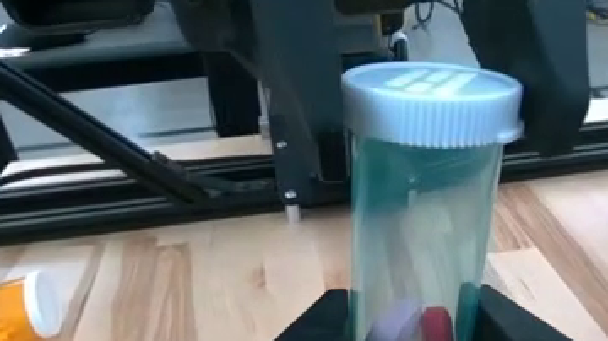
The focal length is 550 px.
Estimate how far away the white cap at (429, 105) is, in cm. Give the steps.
Real span ≈ 2.4 cm
Endpoints: (345, 105), (519, 105)
Apparent span = 519 - 345 = 174 px
Distance from the camera = focal length · real span / apparent span = 550 · 2.4 / 174 = 7.6 cm
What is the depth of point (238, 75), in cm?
82.8
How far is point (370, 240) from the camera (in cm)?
8.5
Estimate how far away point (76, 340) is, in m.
0.372
